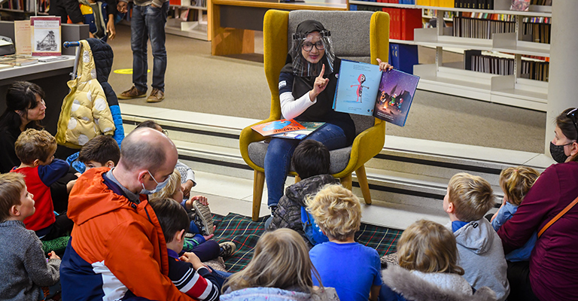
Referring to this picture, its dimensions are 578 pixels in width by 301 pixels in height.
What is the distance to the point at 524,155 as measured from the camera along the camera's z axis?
365 centimetres

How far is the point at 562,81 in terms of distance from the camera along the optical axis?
360 cm

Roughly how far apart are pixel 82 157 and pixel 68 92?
1.63 meters

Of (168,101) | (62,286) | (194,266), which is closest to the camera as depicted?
(62,286)

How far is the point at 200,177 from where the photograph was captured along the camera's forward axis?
4.07 m

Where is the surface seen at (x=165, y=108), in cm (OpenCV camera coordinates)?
(-108, -37, 497)

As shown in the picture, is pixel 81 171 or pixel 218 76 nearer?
pixel 81 171

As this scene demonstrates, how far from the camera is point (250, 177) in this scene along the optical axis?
401 centimetres

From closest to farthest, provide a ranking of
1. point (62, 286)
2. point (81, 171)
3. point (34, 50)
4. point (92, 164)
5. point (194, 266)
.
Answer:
point (62, 286), point (194, 266), point (92, 164), point (81, 171), point (34, 50)

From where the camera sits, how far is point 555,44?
12.0 ft

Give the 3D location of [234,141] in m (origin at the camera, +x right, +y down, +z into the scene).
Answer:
(-0.40, -0.07, 4.19)

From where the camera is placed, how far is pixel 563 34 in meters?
3.57

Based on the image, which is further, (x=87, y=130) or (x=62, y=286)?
(x=87, y=130)

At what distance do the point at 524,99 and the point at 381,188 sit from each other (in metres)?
2.31

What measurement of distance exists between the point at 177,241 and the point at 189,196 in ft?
3.95

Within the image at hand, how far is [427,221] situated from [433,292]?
0.24m

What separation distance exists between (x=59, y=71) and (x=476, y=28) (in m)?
4.25

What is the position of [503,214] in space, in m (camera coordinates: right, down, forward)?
(0.87, 0.26, 2.30)

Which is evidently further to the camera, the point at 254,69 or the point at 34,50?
the point at 254,69

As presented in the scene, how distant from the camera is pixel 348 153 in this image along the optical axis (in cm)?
296

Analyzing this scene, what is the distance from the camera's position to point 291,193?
8.34 ft

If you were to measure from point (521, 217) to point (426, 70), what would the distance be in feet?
14.2

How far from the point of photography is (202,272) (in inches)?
79.4
